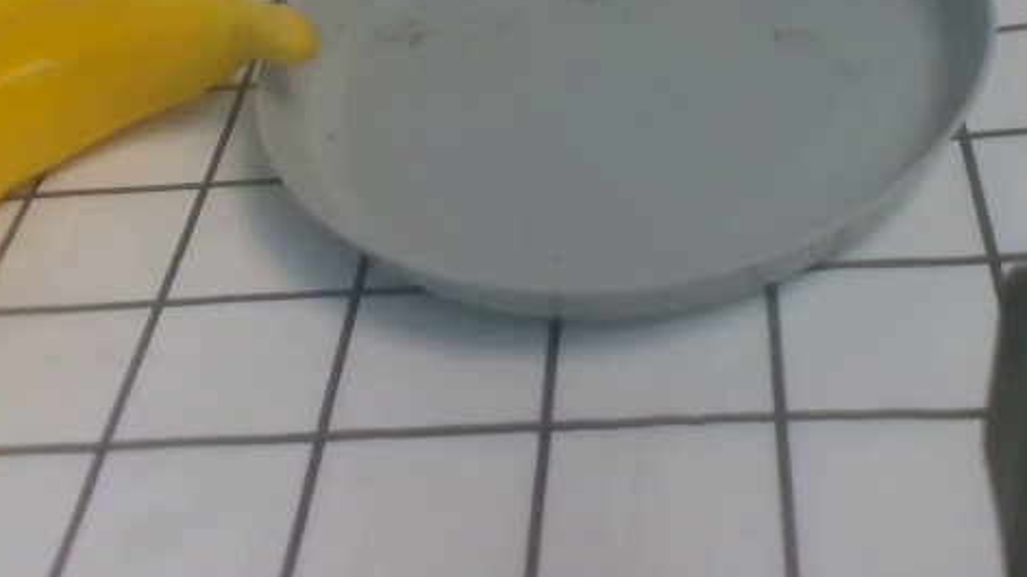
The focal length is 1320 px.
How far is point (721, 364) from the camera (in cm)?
28.3
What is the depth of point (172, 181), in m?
0.354
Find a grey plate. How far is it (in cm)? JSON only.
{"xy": [623, 72], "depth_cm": 35.4}
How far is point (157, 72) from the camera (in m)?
0.349
